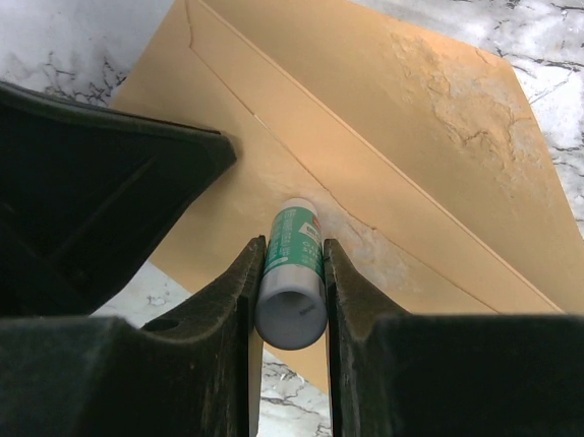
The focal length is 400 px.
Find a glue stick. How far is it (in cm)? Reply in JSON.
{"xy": [290, 307], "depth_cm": 10.8}
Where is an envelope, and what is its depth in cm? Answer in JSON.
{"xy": [360, 112], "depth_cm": 16.2}
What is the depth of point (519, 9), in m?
0.15
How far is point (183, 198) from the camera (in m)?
0.15
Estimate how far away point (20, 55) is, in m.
0.17
